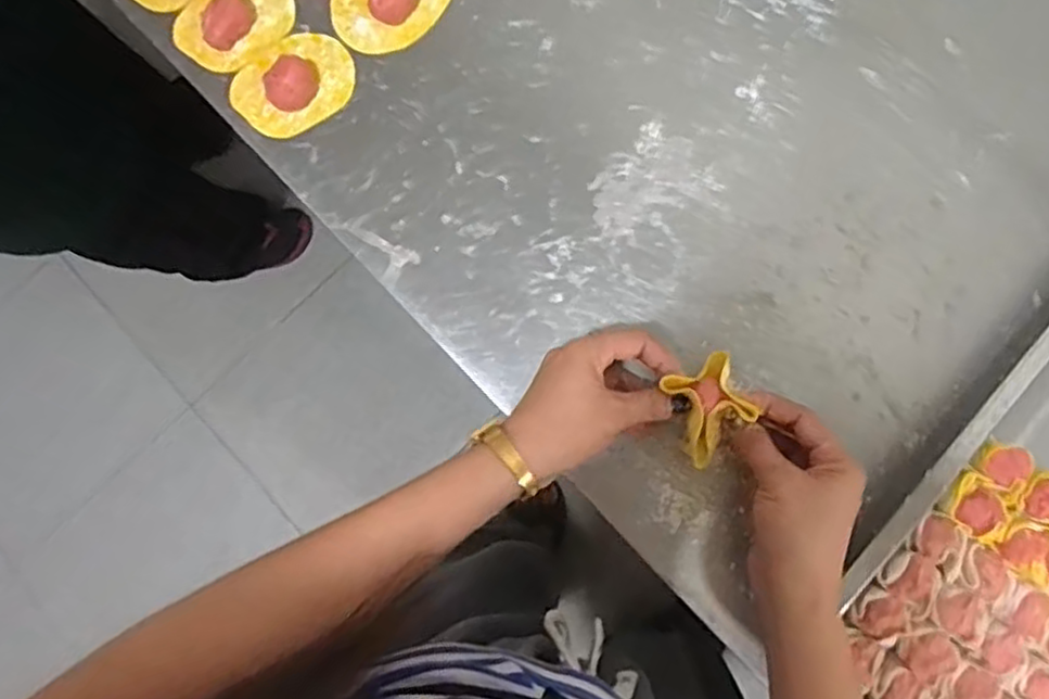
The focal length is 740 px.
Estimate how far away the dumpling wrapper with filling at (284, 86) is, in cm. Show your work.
Edge pixels: (244, 120), (348, 50)
True size ≈ 9.1 cm
Size in pixels = √((348 - 244)² + (120 - 50)²) = 125 px
Depth = focal length · true size / size in pixels = 740 · 9.1 / 125 = 53.9 cm
